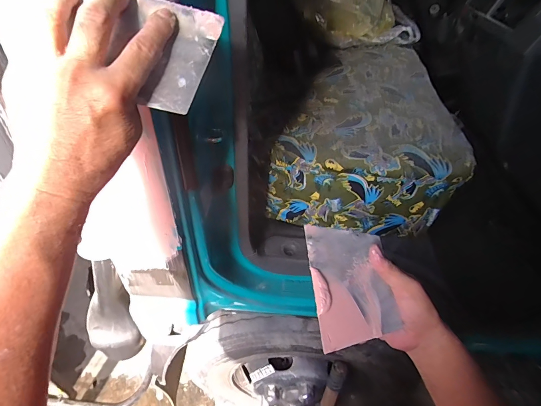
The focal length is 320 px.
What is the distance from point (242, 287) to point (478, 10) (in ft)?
5.900

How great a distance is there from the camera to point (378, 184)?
66.6cm

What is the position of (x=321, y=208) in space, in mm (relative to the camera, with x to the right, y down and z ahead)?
(116, 13, 725)

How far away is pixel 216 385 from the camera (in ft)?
4.643

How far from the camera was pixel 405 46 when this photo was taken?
1.175m

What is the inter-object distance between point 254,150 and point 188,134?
26.1 cm

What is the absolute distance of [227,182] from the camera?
0.529m

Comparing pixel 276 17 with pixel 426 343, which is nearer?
pixel 426 343

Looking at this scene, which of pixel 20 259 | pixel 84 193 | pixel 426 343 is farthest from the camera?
pixel 426 343

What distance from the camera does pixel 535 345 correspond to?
104.2 cm

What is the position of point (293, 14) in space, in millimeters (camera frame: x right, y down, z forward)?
(63, -515, 872)

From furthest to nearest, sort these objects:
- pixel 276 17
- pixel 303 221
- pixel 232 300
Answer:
1. pixel 276 17
2. pixel 303 221
3. pixel 232 300

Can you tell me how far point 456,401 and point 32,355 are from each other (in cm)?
43.6

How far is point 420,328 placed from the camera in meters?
0.371

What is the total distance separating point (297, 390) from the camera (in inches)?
40.52

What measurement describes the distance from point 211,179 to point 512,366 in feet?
4.280

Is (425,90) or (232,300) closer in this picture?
(232,300)

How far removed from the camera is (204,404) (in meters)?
1.413

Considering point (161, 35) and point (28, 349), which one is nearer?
point (28, 349)

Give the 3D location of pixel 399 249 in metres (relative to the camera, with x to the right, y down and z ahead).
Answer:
(0.310, 0.113, 0.765)

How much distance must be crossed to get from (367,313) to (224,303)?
376 millimetres

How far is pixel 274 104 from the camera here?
0.782 meters

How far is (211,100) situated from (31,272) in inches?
10.92
